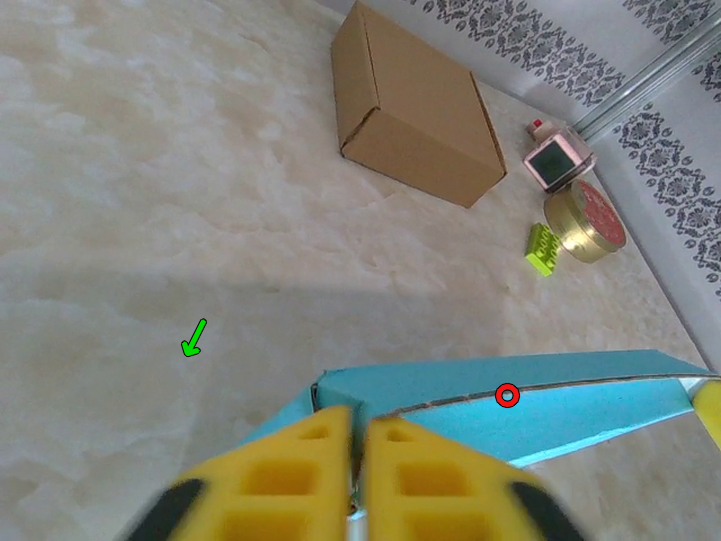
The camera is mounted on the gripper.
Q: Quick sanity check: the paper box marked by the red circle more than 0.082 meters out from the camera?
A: Yes
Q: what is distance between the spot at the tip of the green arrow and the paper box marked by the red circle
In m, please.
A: 0.159
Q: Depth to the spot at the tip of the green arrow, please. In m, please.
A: 0.219
